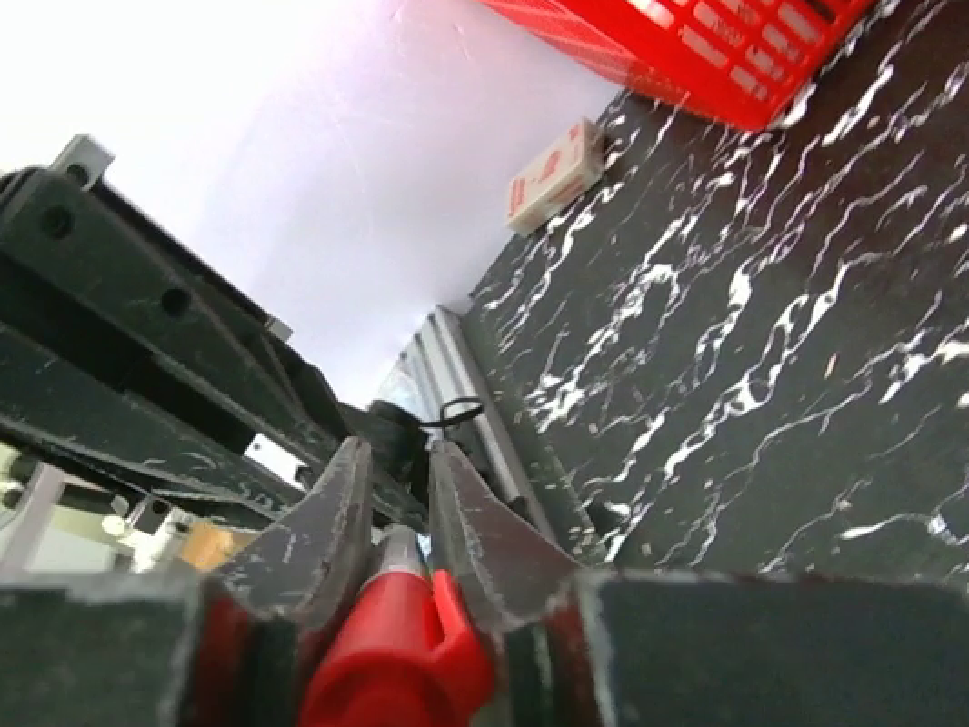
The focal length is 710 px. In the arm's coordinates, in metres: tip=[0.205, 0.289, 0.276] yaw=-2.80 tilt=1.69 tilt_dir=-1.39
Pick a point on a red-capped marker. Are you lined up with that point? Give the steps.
Red-capped marker: at (397, 689)
Spot straight below the gripper: right of the image
Offset right in the image ≈ 0.036 m (measured in the arm's xy plane; from this camera angle, the point appears left of the landing spot)
Offset up in the image ≈ -0.073 m
Image right, in the arm's axes = (cos(yaw), sin(yaw)) = (cos(-2.80), sin(-2.80)) = (-0.942, -0.335)
Image up, in the arm's axes = (-sin(yaw), cos(yaw)) = (0.335, -0.942)
Move = offset right × image right + offset up × image up = 0.036 × (-0.942, -0.335) + (-0.073) × (0.335, -0.942) = (-0.058, 0.057) m
Goal = tip + move = (0.205, 0.289) + (-0.058, 0.057) = (0.147, 0.346) m
Length of the move = √((-0.058)² + 0.057²) = 0.081 m
Lined up (within 0.02 m)? 0.081 ≥ 0.02, so no
